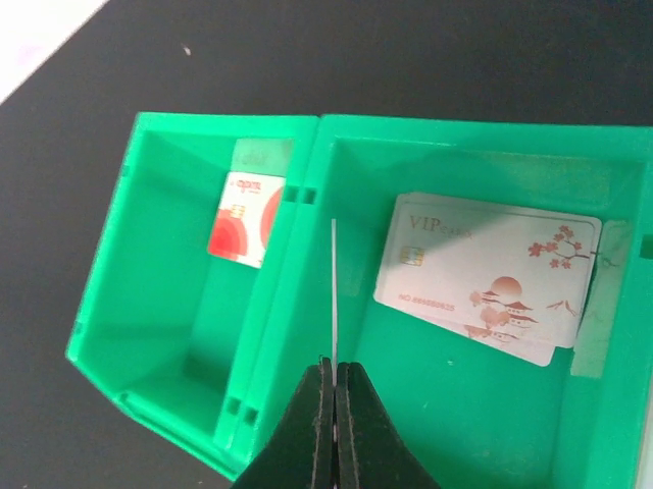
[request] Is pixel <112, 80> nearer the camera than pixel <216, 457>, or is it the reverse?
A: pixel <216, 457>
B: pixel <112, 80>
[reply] A
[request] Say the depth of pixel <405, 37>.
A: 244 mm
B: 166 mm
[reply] A
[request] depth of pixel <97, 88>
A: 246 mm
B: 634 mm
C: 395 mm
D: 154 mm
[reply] C
